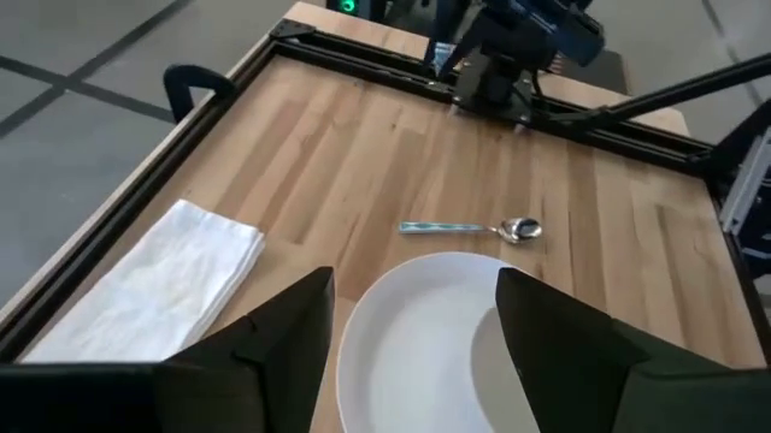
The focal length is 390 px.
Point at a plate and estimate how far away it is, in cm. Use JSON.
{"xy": [427, 372], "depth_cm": 38.2}
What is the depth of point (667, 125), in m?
0.69
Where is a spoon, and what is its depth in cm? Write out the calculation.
Location: (518, 230)
Edge pixels: (399, 230), (541, 230)
Size in the image = 541 - 399 = 142 px
True size ≈ 18.0 cm
Depth = focal length * true size / size in the image = 390 * 18.0 / 142 = 49.4 cm
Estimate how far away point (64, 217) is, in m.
1.34
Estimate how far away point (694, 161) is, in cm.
62.1
